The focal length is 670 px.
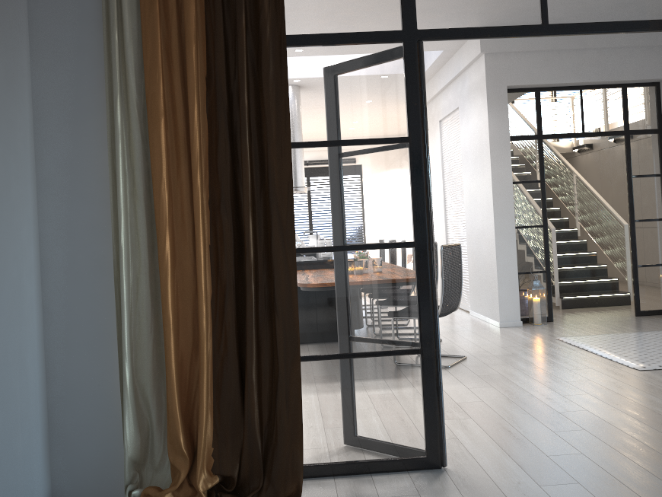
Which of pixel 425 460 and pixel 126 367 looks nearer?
pixel 126 367

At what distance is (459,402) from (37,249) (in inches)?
113

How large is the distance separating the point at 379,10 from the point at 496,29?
1.92 feet

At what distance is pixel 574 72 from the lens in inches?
300

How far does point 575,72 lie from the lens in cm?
761

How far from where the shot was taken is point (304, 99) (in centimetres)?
326

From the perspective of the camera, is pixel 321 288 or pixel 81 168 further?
pixel 321 288

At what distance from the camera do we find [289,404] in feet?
9.34

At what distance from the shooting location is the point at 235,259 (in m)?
2.94

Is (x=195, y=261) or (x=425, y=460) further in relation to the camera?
(x=425, y=460)

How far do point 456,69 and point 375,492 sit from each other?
656 centimetres

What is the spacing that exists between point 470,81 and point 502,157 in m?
1.17

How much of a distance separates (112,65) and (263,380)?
5.05ft

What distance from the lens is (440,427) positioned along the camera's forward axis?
3325 millimetres

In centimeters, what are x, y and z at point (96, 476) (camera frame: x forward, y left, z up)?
(302, 105, -102)

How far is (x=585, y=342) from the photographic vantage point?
636 cm

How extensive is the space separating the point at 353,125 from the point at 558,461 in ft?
6.31

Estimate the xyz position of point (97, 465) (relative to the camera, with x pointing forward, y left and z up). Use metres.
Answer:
(3.02, 1.04, -0.96)

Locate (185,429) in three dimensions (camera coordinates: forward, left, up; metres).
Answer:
(2.90, 0.62, -0.77)

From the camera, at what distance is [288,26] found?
3.25 m

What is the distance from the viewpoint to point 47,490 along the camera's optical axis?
2.96 metres
